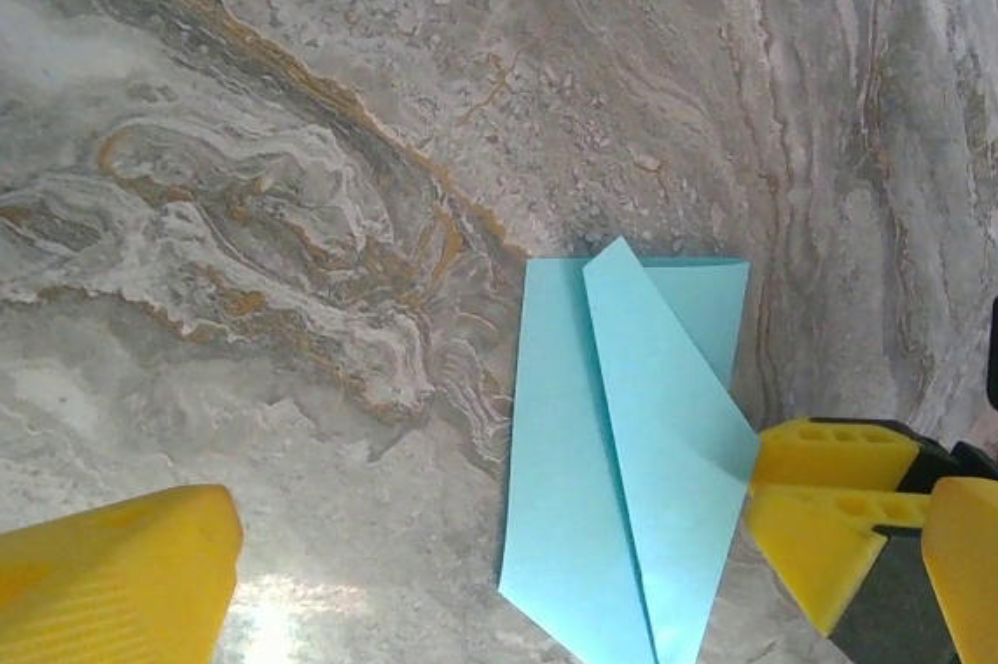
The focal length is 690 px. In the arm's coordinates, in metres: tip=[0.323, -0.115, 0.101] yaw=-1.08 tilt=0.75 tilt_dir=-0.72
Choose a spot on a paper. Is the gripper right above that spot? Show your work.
Paper: pixel (635, 449)
Where the gripper would land: (328, 359)
Gap right in the image ≈ 0.096 m
Gap up in the image ≈ -0.052 m
Image right, in the arm's axes = (cos(yaw), sin(yaw)) = (cos(-1.08), sin(-1.08)) = (0.471, -0.882)
Image up, in the arm's axes = (-sin(yaw), cos(yaw)) = (0.882, 0.471)
Move = gap right * image right + gap up * image up = 0.096 * (0.471, -0.882) + (-0.052) * (0.882, 0.471) = (-0.001, -0.109) m
Goal = tip + move = (0.323, -0.115) + (-0.001, -0.109) = (0.322, -0.224) m
Distance to move = sqrt((-0.001)^2 + (-0.109)^2) = 0.109 m
Lined up (within 0.02 m)? 0.109 >= 0.02, so no
